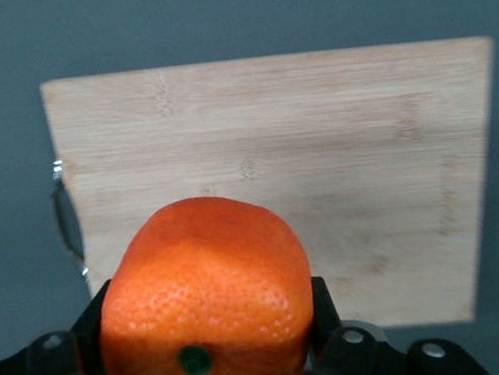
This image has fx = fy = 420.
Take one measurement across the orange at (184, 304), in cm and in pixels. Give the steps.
Actual size: about 6.0 cm
Opposite edges: (103, 304), (312, 304)
Size in pixels = 312 - 103 = 209 px
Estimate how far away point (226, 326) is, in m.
0.109
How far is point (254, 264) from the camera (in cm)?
11.5
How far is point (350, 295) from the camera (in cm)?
36.2
